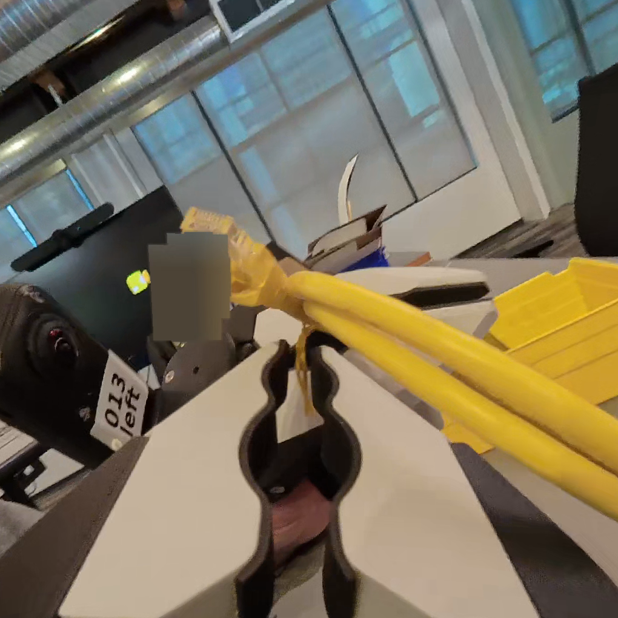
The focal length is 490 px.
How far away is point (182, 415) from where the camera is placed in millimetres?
98

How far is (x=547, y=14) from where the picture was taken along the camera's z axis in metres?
5.18

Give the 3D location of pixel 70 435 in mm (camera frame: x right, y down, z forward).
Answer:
(-89, 49, 173)

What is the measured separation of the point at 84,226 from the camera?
378.3cm

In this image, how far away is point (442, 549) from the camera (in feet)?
0.23

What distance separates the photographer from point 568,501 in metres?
0.39

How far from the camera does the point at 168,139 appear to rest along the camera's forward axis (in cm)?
523.0

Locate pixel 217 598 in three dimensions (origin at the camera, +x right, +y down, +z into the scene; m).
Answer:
(-0.013, 0.041, 0.061)

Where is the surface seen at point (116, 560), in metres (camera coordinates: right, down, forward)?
(-0.028, 0.037, 0.065)

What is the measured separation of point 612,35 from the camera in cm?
522.0

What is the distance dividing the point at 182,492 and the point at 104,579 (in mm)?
19

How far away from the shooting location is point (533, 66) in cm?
513.5

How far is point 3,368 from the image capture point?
0.15m
